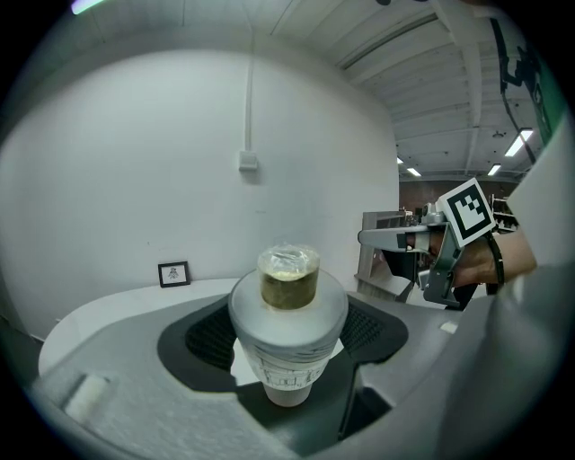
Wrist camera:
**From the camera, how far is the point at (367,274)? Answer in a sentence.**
It's 45 inches away.

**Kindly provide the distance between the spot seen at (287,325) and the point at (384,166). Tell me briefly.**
Close to 74 inches.

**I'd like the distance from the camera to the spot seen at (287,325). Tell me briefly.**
Around 2 inches.

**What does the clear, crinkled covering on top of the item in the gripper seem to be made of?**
It looks like thin, clear plastic wrap.

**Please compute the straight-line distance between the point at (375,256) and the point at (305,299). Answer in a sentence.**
I get 57 inches.

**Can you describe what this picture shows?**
A fisheye view from a gripper shows a whitish, cup-like object with a dark, wrapped top held in front of a white wall, with a small framed picture behind it and another gripper-like device with a black-and-white square tag at the right.

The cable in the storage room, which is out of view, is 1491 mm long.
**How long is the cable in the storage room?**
1491 mm

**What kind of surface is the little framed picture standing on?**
A white tabletop

